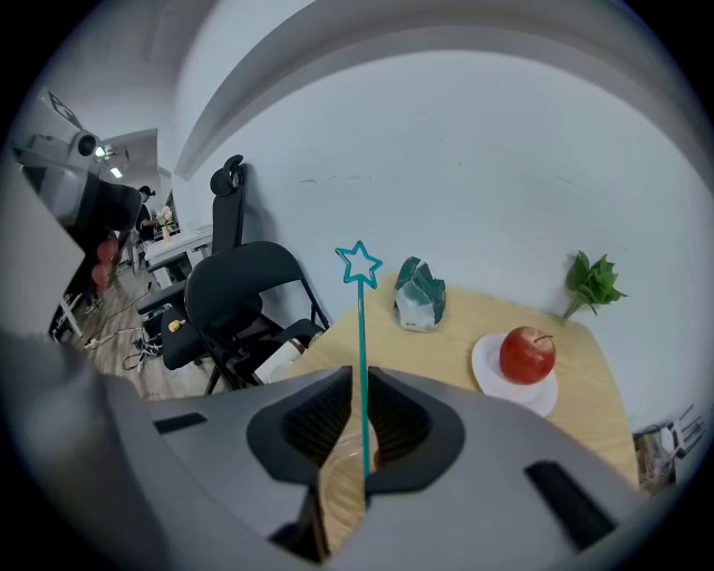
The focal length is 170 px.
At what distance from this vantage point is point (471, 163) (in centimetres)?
28.0

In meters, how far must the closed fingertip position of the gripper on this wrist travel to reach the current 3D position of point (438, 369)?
0.18

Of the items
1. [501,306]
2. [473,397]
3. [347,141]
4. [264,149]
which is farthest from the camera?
[264,149]

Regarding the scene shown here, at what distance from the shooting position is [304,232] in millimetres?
636

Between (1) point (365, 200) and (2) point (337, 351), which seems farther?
(1) point (365, 200)

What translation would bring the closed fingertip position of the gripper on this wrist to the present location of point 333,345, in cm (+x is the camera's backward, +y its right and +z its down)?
(-16.1, -3.6, 4.6)

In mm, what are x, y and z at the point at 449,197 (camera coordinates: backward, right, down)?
(-340, 209, -204)

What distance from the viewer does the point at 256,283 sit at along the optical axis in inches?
22.80

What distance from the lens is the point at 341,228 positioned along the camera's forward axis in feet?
1.75

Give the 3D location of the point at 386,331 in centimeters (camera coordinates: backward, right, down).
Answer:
(-29.2, 4.9, 8.3)

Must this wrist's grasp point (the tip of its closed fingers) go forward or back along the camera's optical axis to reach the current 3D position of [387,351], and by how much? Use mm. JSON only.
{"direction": "forward", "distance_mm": 150}

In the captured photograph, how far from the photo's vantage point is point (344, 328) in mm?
300

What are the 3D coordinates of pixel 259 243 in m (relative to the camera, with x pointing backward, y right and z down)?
(-0.610, -0.400, -0.168)

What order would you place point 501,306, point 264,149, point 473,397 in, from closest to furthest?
point 473,397 < point 501,306 < point 264,149

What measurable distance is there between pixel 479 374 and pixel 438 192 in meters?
0.38

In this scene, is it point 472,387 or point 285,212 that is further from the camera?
point 285,212

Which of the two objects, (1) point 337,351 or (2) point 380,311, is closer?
(1) point 337,351

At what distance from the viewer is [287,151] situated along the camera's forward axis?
0.50 m

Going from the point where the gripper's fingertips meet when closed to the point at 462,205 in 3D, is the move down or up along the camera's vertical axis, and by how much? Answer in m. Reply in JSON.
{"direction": "up", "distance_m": 0.237}

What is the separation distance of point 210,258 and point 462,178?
76.8cm

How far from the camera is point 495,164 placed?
0.25m

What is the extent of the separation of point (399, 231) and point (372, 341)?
1.005ft

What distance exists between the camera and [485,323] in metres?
0.29

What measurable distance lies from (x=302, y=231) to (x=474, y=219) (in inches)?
22.91

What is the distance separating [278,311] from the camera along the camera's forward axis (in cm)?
108.7

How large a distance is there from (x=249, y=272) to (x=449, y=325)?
64.5 cm

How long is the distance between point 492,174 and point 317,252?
1.959 ft
